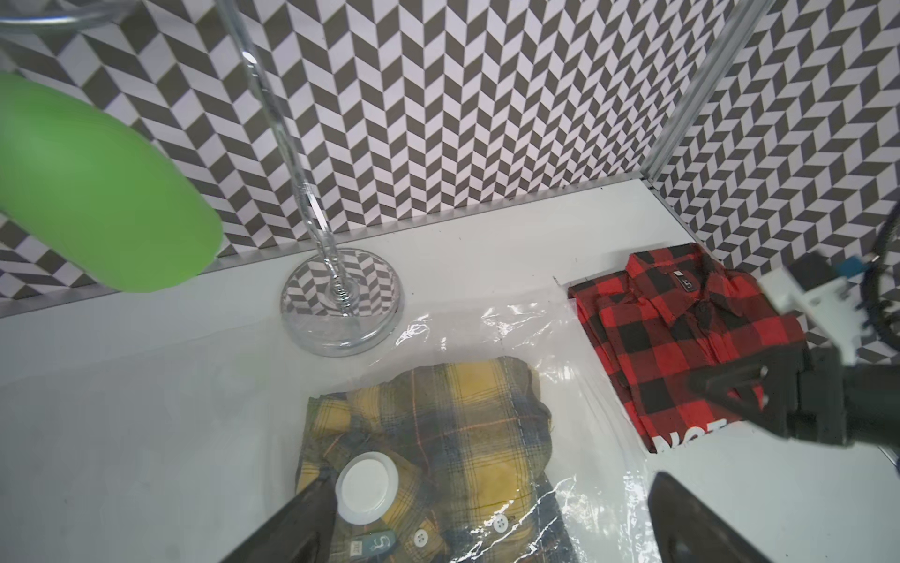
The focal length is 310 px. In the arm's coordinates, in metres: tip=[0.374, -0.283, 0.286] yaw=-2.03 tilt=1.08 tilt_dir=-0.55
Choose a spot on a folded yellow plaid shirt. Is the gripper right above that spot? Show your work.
Folded yellow plaid shirt: pixel (462, 423)
Where the gripper would land: (427, 505)
Offset right in the image ≈ 0.029 m
Offset up in the image ≈ 0.060 m
Image right, in the arm's axes = (cos(yaw), sin(yaw)) = (cos(-2.03), sin(-2.03)) = (-0.443, -0.896)
Image up, in the arm's axes = (-sin(yaw), cos(yaw)) = (0.896, -0.443)
Move = offset right × image right + offset up × image up = 0.029 × (-0.443, -0.896) + 0.060 × (0.896, -0.443) = (0.041, -0.053) m
New position = tip + move = (0.374, -0.283) + (0.041, -0.053) = (0.415, -0.336) m
Distance to move = √(0.041² + (-0.053)²) = 0.067 m
Lined up (within 0.02 m)? 0.067 ≥ 0.02, so no
